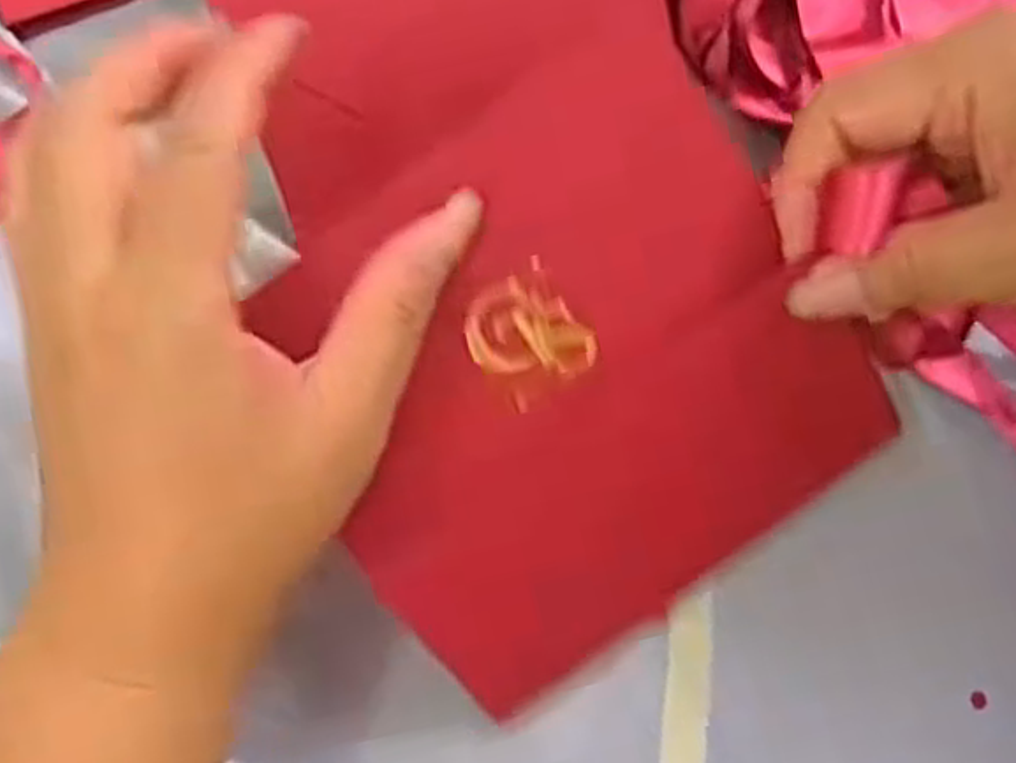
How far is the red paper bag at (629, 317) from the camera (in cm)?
30.0
